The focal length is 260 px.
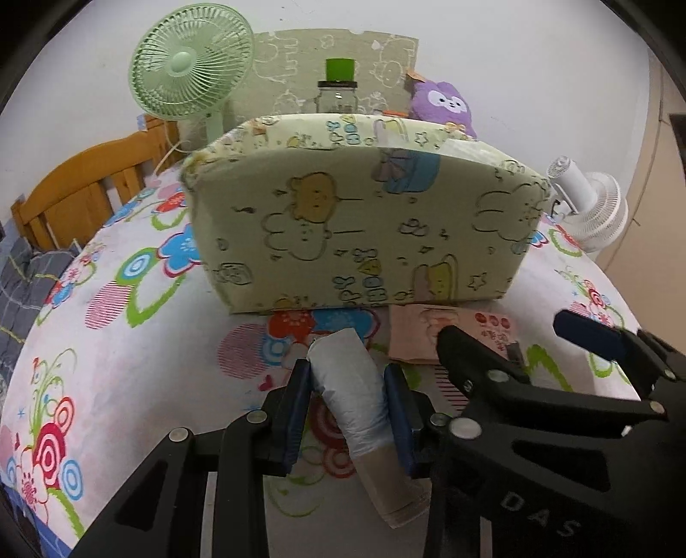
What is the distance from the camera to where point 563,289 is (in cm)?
19.3

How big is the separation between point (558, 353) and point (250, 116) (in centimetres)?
67.3

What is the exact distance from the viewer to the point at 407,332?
0.145 m

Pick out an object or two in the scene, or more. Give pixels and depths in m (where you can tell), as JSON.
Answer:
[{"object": "wooden headboard", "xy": [86, 184]}, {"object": "pale green cartoon-print storage box", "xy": [364, 228], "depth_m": 0.119}]

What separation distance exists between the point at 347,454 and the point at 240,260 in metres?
0.105

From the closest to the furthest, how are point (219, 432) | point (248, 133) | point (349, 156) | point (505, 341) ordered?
1. point (219, 432)
2. point (349, 156)
3. point (505, 341)
4. point (248, 133)

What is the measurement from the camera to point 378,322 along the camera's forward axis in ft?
0.524

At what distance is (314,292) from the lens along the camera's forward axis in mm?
146

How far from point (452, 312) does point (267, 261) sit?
4.45 inches

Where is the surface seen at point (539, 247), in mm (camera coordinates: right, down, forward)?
(225, -61, 243)

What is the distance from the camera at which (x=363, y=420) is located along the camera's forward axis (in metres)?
0.091

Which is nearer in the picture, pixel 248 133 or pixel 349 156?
pixel 349 156

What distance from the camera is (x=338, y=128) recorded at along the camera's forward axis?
203 millimetres

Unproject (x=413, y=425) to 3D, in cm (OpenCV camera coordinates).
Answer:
(2.1, 3.9, 7.3)

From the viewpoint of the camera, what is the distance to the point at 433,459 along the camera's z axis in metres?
0.063

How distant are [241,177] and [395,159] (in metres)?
0.062

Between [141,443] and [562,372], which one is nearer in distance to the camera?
[141,443]

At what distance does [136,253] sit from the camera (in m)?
0.209
